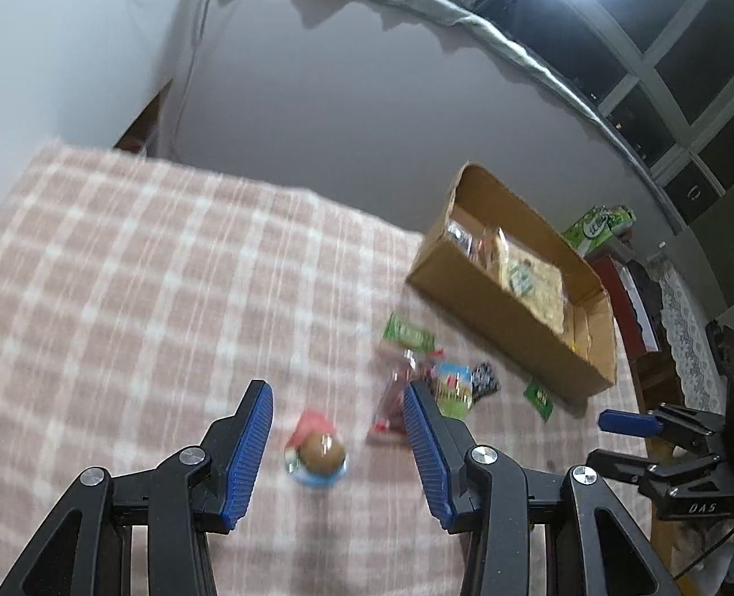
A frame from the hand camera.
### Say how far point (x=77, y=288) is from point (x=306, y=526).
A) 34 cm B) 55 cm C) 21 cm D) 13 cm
C

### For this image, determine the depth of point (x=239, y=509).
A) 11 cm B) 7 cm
B

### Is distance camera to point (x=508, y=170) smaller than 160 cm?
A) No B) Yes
B

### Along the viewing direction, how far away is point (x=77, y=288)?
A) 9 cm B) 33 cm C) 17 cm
C

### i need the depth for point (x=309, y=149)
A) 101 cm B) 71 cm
B

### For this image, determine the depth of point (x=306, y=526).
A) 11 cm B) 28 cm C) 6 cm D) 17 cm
D

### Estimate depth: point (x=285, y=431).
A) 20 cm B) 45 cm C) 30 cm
A

